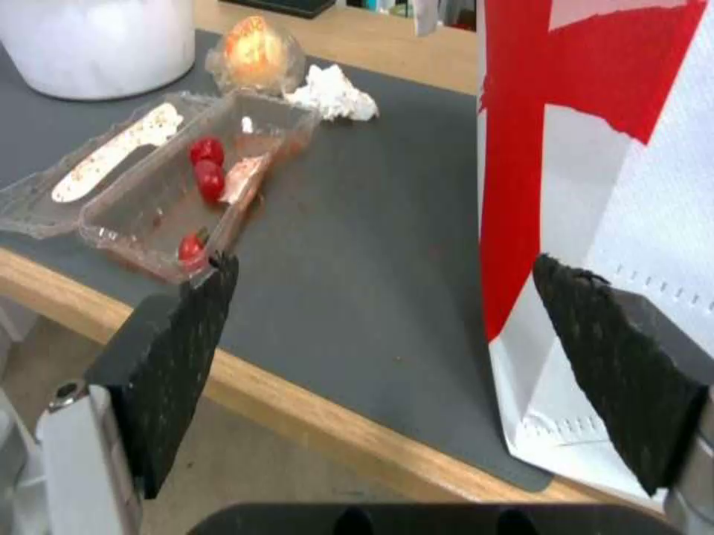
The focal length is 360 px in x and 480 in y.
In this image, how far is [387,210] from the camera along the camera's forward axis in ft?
1.03

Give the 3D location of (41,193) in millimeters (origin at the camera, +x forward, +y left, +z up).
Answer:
(303, 271, 47)

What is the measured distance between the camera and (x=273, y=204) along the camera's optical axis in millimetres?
312

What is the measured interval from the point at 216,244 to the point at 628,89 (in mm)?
224

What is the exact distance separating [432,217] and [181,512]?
829 mm

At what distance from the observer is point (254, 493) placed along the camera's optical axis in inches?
33.86

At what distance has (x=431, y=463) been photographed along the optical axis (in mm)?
190

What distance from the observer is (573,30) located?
0.14 metres

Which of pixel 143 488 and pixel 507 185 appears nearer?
pixel 143 488

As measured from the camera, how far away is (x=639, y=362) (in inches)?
3.24

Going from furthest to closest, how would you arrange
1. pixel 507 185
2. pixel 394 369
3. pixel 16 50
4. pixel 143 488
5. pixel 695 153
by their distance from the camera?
pixel 16 50 > pixel 394 369 > pixel 507 185 > pixel 695 153 > pixel 143 488

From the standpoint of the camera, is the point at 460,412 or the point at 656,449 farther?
the point at 460,412

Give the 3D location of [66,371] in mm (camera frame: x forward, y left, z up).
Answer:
(1032, 848, -229)

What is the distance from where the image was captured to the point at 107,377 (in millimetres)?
70

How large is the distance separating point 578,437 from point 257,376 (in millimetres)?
172

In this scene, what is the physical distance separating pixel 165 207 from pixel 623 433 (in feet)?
1.03

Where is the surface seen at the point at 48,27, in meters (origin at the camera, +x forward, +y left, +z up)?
(0.348, 0.303, 0.175)

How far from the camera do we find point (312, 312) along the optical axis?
243 mm

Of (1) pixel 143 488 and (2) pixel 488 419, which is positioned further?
(2) pixel 488 419

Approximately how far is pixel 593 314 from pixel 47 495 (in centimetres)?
12.1

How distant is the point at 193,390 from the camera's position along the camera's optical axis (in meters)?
0.09

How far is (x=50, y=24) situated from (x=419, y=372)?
1.388ft

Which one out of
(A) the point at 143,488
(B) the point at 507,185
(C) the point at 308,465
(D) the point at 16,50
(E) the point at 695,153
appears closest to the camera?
(A) the point at 143,488
